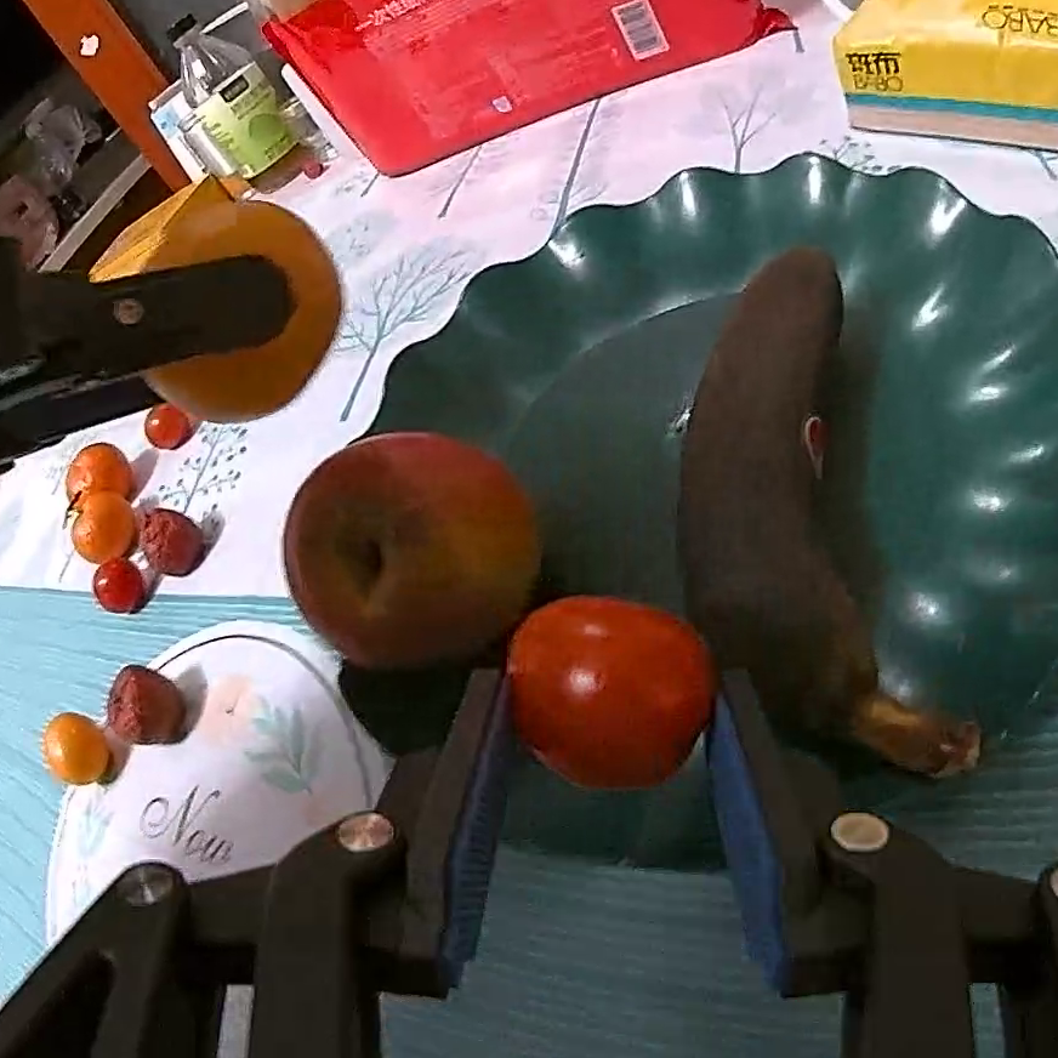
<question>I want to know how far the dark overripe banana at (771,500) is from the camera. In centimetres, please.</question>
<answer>16.5 cm.</answer>
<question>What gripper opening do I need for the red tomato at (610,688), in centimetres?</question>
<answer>3.1 cm.</answer>
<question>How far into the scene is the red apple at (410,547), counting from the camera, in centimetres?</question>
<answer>16.9 cm.</answer>
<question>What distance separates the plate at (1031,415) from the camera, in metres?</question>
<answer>0.169 m.</answer>
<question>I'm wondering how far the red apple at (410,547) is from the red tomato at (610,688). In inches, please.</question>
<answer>3.1 in.</answer>
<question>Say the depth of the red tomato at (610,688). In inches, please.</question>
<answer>4.2 in.</answer>
